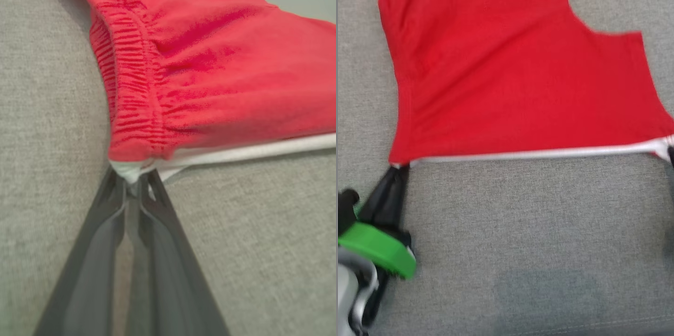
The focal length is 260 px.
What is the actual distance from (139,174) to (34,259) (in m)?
0.04

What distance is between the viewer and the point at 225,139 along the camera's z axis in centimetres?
12.1

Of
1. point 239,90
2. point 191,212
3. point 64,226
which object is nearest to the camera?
point 64,226

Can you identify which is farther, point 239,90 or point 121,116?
point 239,90

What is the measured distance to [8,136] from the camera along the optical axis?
0.09 metres

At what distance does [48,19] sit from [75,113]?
7.7 centimetres

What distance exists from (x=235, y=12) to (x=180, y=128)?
95 millimetres

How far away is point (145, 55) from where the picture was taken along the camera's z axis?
0.405 feet

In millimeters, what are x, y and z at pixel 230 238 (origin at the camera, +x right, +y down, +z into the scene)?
(23, 26, 102)

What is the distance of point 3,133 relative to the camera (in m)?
0.09

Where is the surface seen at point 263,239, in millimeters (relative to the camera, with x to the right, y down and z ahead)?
(36, 27, 107)

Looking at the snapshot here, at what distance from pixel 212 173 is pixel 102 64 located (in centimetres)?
7.7

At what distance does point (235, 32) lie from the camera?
0.15m

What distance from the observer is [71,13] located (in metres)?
0.15

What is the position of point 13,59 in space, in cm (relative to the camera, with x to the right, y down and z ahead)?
(-7.3, -5.2, 11.0)

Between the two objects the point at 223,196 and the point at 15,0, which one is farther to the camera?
the point at 15,0

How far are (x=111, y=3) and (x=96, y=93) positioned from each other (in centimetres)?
5.7

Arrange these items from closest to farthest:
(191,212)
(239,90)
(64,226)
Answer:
(64,226)
(191,212)
(239,90)

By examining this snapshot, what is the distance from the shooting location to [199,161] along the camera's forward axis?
0.374 ft

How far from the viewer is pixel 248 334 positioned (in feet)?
0.28

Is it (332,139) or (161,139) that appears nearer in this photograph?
(161,139)

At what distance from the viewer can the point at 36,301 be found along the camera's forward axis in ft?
0.22

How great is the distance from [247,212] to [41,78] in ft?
0.35
